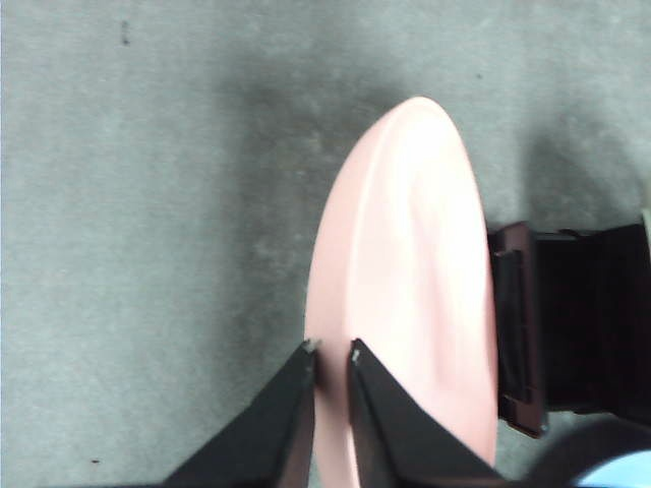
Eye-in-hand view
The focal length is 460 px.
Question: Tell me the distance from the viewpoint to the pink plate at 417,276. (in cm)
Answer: 18.7 centimetres.

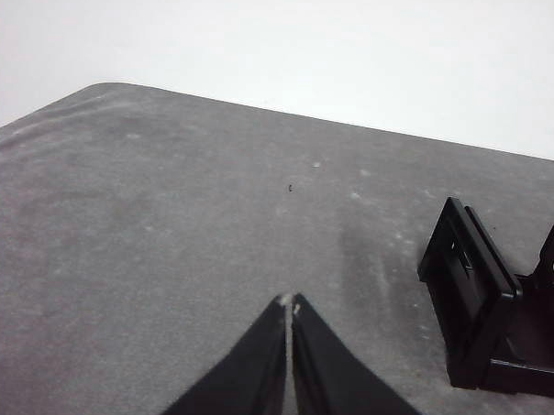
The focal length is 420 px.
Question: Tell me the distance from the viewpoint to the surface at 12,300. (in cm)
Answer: 28.1 centimetres.

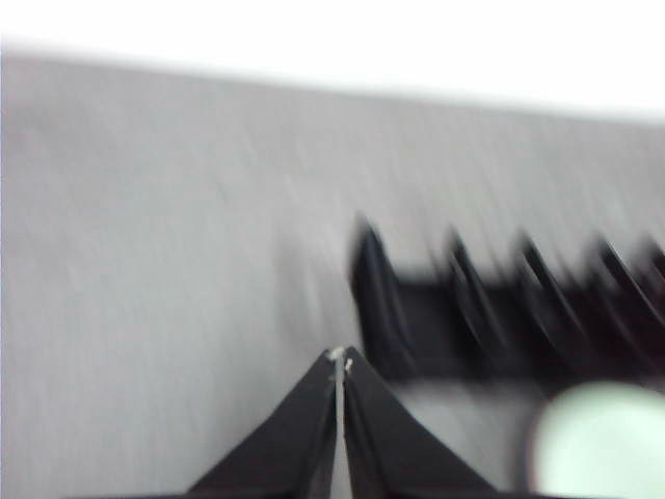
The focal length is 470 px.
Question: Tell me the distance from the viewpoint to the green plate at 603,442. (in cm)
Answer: 37.6 centimetres.

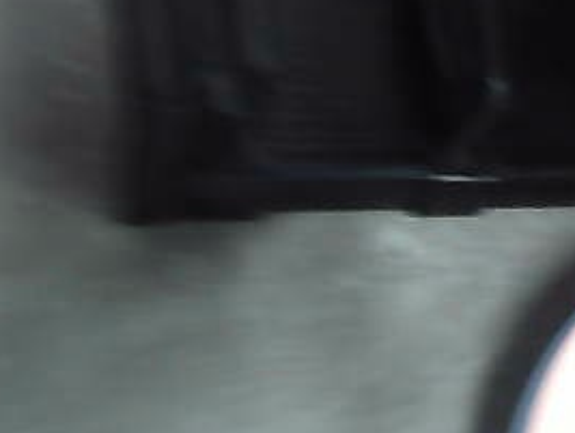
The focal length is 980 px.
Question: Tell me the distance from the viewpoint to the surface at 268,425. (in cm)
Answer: 28.4 centimetres.

